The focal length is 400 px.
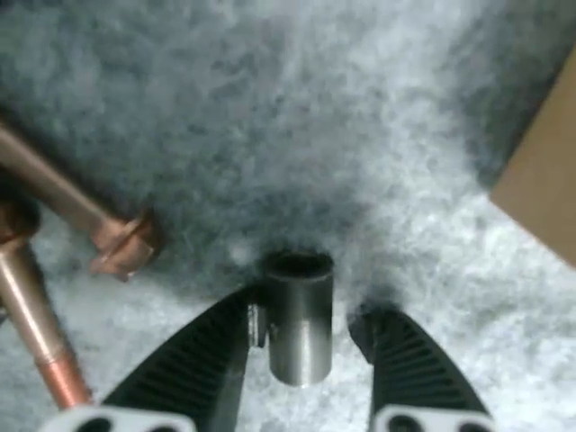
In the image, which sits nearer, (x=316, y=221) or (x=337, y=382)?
(x=316, y=221)

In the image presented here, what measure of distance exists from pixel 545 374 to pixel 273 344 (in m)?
0.079

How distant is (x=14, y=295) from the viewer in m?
0.105

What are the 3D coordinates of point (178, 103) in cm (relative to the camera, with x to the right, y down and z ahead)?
(-2.6, -2.4, 8.8)

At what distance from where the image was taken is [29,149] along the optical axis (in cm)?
9.3

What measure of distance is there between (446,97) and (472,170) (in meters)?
0.018

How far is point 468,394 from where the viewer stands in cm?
8.0

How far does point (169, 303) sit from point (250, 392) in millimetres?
39

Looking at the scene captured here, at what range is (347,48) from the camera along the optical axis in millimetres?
82

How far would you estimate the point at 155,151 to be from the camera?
92mm

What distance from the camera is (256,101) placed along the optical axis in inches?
3.42

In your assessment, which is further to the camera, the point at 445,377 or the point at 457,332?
the point at 457,332

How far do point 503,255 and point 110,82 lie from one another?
0.100 metres

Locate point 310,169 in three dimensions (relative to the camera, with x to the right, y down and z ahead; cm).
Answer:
(0.3, -1.1, 9.3)

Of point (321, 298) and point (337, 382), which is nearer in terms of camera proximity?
point (321, 298)

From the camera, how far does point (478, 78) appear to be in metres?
0.085

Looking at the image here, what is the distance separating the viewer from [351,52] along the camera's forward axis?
0.083m

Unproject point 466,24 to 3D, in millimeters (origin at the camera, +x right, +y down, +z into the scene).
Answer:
(33, -38, 81)

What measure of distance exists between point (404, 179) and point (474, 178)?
0.052 feet

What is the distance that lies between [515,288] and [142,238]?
0.310ft

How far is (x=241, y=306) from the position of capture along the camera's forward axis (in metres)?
0.106
